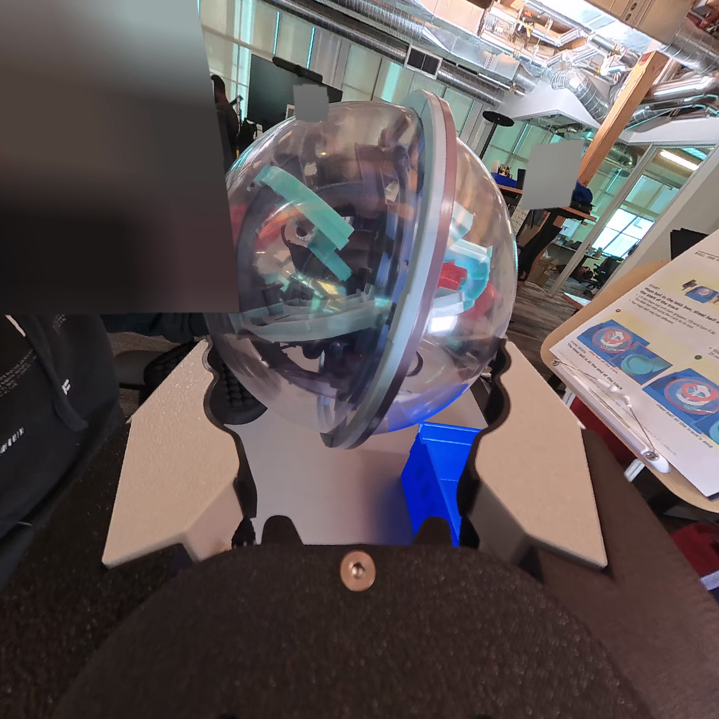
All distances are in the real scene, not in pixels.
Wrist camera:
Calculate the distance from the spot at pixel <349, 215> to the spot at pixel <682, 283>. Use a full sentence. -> The Euclidean distance from the spot at pixel <349, 215> to the spot at pixel <682, 283> measures 0.60 metres.
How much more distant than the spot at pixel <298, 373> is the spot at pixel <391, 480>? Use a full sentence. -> The difference in camera distance, the spot at pixel <391, 480> minus the spot at pixel <298, 373>, is 0.32 metres.
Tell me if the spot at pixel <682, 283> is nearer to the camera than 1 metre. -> yes
